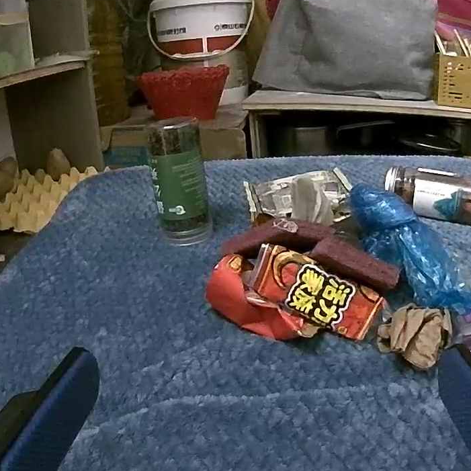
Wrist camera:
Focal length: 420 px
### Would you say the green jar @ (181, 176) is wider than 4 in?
no

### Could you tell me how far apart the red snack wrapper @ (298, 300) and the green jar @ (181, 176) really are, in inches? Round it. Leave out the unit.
7

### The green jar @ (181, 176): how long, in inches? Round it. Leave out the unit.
5

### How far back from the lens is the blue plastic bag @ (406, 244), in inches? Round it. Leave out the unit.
12

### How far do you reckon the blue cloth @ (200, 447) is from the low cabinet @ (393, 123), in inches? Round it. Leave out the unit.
41

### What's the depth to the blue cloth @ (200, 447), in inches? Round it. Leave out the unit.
8

